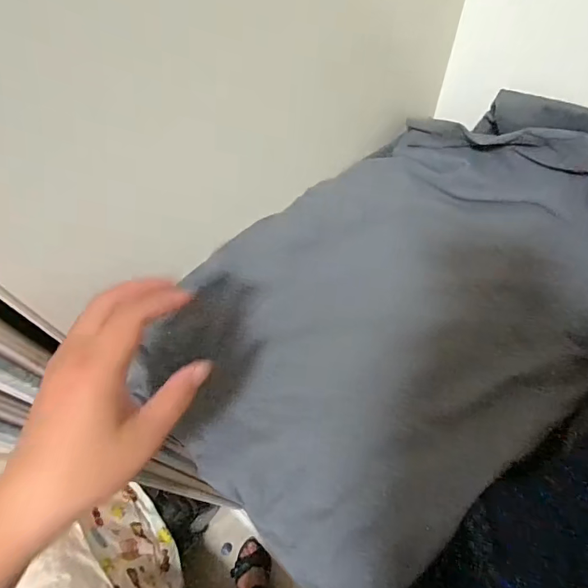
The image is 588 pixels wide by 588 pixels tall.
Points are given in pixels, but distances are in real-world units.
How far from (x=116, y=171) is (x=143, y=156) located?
3.2 cm

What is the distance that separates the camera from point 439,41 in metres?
0.45

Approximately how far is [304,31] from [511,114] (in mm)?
238

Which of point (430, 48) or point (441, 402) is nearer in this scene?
point (441, 402)

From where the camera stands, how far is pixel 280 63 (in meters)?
0.46

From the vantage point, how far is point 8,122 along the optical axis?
301 millimetres

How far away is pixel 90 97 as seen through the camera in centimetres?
35.7

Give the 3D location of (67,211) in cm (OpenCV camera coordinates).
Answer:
(-17.7, -6.3, 34.9)

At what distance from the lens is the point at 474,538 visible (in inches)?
9.52

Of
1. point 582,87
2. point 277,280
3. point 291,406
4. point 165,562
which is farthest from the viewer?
point 165,562

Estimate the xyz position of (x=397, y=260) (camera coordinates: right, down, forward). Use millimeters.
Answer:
(105, -33, 394)

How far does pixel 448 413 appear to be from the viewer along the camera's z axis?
30.4 centimetres

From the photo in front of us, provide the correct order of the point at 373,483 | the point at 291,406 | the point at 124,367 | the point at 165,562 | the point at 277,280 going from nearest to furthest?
1. the point at 124,367
2. the point at 373,483
3. the point at 291,406
4. the point at 277,280
5. the point at 165,562

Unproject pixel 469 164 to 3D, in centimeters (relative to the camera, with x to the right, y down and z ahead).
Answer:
(19.4, -14.1, 43.6)

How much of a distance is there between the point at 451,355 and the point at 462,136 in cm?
25.1

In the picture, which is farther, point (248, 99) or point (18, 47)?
point (248, 99)

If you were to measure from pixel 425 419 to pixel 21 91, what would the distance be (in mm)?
372

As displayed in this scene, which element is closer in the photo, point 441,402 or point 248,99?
point 441,402

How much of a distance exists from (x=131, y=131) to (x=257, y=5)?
0.595 feet

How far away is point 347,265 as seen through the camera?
39.0cm

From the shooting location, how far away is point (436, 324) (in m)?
0.36

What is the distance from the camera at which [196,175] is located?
1.454 feet

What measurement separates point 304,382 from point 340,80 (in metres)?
0.34
